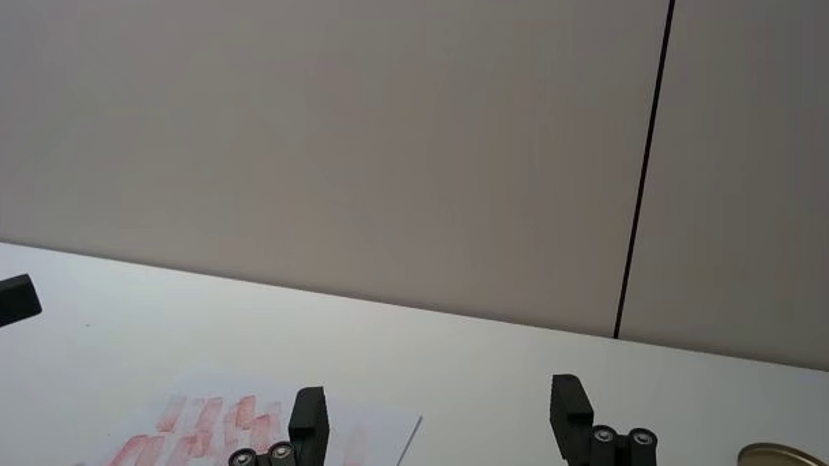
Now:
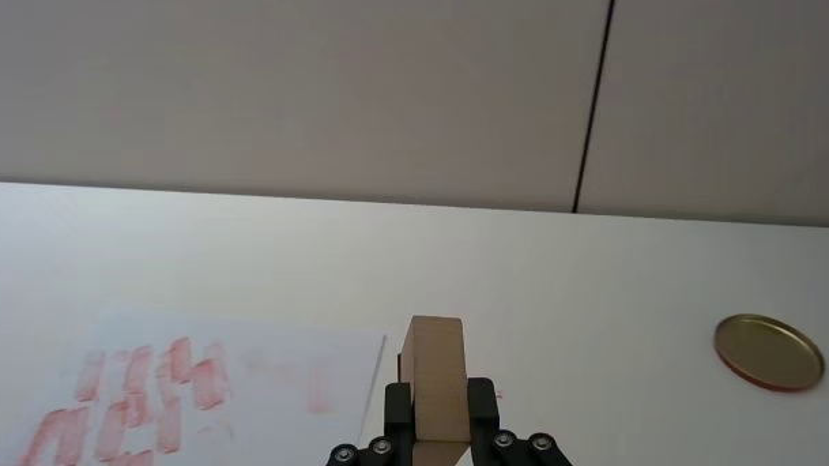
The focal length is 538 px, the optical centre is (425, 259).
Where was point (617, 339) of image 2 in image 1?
hidden
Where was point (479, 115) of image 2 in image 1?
[529, 242]
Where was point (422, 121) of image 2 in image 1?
[480, 244]
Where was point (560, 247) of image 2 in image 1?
[594, 364]
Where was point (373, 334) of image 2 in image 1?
[412, 414]
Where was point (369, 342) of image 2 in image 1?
[407, 420]
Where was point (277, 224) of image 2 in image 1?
[346, 318]
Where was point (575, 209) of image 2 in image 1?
[616, 335]
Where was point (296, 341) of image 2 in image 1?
[344, 410]
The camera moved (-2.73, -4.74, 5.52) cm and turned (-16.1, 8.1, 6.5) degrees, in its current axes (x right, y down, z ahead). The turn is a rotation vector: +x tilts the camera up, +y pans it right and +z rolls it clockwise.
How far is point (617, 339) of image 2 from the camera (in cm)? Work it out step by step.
In image 1: hidden, so can't triangulate
Estimated depth ≈ 36.5 cm
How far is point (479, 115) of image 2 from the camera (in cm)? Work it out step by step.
In image 1: (529, 242)
Lens distortion: small
Corrected for the turn = (529, 242) rotated by (16.1, -8.1, -6.5) degrees = (443, 79)
Parallax in x = 443 - 479 = -36 px
Pixels from centre = 443 - 425 = 18 px
Depth = (focal length × move right - pixels from centre × move ahead) / parallax = (538 × (-2.73) - 18 × 5.52) / (-36) = (-1468.74 - 99.36) / (-36) = -1568.1 / (-36) = 43.6 cm
